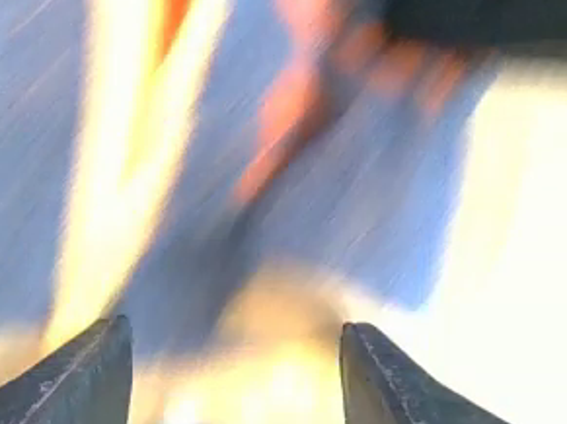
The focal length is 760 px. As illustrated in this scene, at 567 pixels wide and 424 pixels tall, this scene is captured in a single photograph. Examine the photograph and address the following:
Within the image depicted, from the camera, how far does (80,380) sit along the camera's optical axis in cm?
11.5

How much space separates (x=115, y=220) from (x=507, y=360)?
159 mm

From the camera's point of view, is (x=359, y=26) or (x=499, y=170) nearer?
(x=359, y=26)

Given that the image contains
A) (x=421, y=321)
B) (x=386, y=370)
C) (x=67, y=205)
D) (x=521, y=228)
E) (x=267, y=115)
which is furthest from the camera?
(x=521, y=228)

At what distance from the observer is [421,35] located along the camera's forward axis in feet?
0.555

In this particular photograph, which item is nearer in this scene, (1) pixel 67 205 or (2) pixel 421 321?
(1) pixel 67 205

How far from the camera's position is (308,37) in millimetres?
170

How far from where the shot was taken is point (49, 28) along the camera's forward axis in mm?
138

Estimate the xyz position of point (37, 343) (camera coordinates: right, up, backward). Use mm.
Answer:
(-48, -26, -146)

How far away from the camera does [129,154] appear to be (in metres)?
0.149

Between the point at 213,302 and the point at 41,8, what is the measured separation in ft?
0.238

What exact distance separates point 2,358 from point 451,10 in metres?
0.114

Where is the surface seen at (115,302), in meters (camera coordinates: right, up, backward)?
(-0.034, -0.019, -0.155)

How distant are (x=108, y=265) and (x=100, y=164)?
2.0 cm

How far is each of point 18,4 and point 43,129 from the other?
0.87 inches

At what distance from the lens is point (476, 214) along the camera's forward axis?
23.4 cm

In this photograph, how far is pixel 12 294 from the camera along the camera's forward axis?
0.141 m

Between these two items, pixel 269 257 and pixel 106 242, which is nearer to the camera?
pixel 106 242

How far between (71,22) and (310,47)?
0.054 meters

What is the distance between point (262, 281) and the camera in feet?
0.576

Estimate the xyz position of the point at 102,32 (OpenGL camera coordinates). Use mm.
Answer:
(-34, 34, -144)

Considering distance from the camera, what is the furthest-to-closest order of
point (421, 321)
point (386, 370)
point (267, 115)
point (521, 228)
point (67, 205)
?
point (521, 228)
point (421, 321)
point (267, 115)
point (67, 205)
point (386, 370)

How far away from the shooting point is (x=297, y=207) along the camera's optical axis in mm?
174
